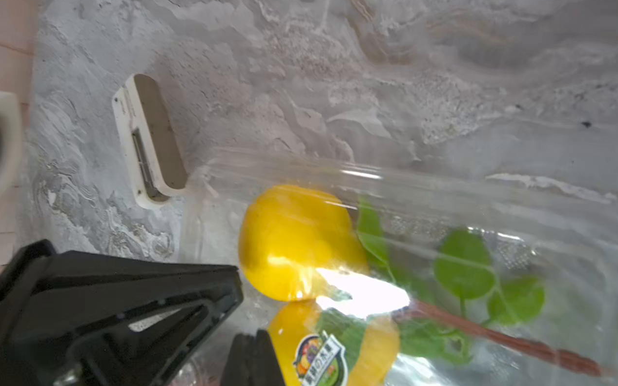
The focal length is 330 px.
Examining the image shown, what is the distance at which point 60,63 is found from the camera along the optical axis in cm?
35.6

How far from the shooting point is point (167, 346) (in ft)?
0.430

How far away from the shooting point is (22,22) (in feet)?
1.306

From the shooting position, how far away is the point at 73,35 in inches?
13.49

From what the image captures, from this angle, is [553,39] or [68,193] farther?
[68,193]

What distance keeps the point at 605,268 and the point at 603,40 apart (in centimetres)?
8.7

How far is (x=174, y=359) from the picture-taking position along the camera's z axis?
0.132 m

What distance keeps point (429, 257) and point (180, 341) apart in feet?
0.400

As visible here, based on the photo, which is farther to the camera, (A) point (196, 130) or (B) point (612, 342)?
(A) point (196, 130)

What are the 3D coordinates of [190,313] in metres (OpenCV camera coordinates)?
(-0.052, 0.048, 0.137)

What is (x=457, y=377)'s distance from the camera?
182 mm

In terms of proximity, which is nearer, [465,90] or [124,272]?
[124,272]

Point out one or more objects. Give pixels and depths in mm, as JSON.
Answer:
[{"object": "round sticker", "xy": [320, 365], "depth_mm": 138}]

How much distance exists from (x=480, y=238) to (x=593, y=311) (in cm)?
4.5

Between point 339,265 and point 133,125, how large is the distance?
0.673 ft

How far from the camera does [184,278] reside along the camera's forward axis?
0.419ft

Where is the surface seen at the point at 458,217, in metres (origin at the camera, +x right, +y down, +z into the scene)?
(0.070, 0.010, 0.176)

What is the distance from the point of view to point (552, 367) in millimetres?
167
